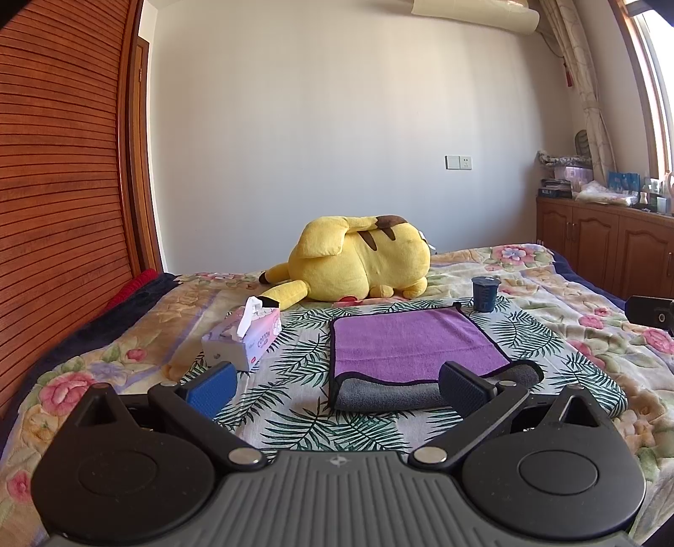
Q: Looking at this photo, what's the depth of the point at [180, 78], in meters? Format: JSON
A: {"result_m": 1.447}
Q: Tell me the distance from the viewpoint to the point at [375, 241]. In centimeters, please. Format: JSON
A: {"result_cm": 81.2}
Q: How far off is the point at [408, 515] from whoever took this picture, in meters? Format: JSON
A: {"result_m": 0.043}
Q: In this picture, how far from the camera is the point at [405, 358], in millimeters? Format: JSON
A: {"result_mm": 480}
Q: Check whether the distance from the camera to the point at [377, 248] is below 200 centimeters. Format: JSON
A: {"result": true}
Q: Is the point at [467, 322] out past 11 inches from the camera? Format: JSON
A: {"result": true}
